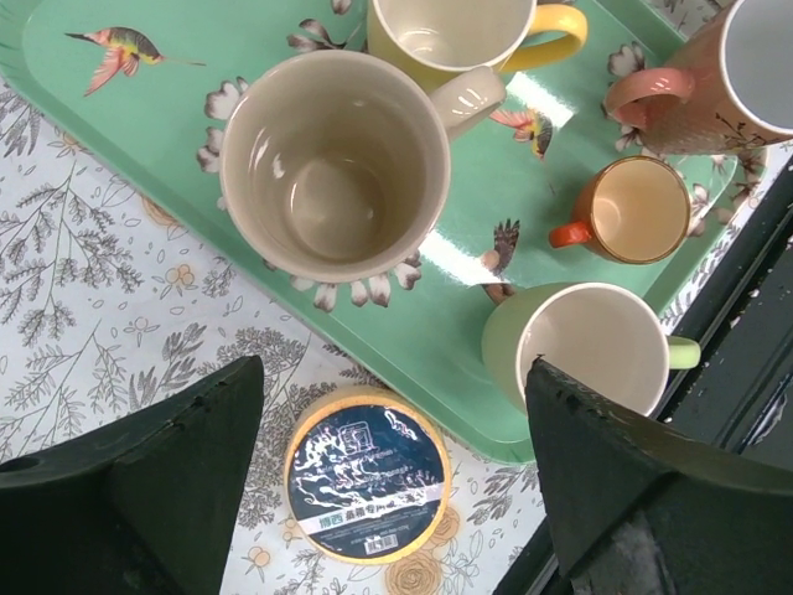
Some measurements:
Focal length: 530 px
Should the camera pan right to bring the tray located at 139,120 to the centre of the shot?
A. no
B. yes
A.
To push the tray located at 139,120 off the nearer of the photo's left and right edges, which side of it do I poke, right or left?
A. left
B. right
B.
